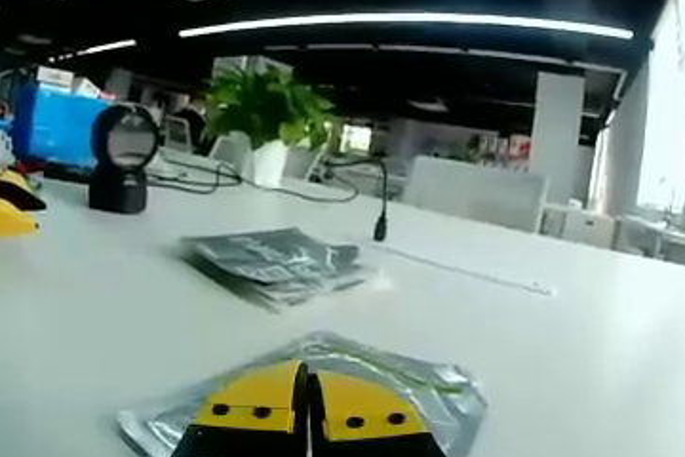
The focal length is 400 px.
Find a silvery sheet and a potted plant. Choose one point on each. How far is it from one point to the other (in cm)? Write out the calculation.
Silvery sheet: at (440, 389), depth ≈ 19.2 cm
Potted plant: at (267, 103), depth ≈ 97.7 cm
Offset across the image ≈ 35.2 cm
Depth offset = 97.7 − 19.2 = 78.5 cm
Total distance = √(offset across the image² + depth offset²) = √(35.2² + 78.5²) = 86.0 cm
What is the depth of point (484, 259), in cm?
55.7
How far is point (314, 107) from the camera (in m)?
1.031
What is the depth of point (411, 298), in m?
0.356
